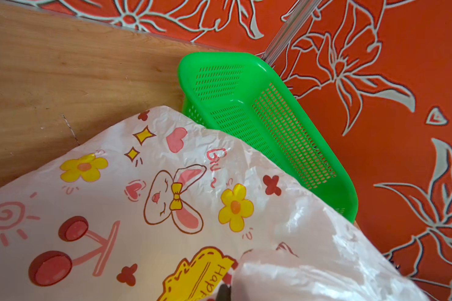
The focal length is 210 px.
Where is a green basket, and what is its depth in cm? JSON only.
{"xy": [240, 101], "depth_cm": 49.6}
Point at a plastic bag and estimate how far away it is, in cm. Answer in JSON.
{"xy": [84, 263], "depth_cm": 20.3}
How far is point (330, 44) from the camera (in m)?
0.59
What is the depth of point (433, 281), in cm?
54.1
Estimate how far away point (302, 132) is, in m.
0.46
